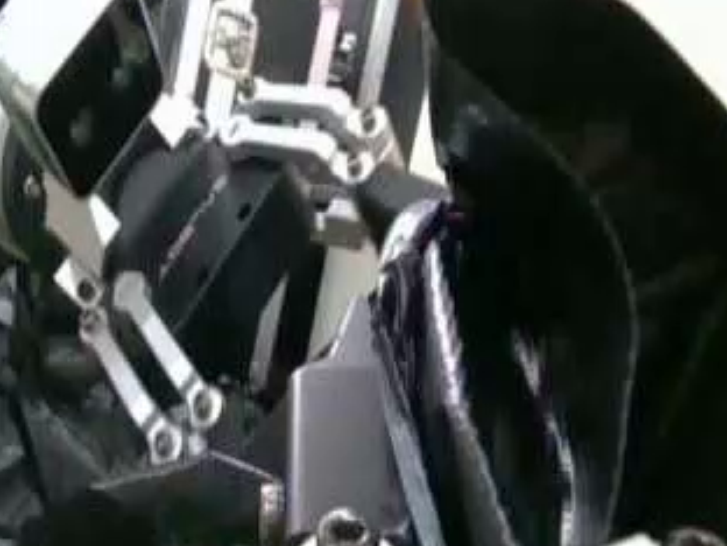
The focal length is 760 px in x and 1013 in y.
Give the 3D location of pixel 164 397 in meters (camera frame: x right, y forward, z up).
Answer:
(-0.064, 0.238, -0.030)

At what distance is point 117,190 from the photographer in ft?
0.828

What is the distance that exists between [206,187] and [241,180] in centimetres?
1.2

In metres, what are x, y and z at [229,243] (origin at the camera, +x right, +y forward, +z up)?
(-0.043, 0.241, 0.007)

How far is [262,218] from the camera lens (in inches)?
9.56

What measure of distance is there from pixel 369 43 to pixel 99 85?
1.340 m

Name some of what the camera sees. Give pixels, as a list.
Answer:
- bag (497, 421)

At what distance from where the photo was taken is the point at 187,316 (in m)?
0.238

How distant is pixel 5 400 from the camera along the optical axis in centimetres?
89.5

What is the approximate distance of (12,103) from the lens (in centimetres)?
20.9

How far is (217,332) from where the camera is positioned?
0.795 ft

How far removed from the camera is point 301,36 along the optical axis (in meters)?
1.219

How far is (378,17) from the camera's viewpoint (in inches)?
59.38
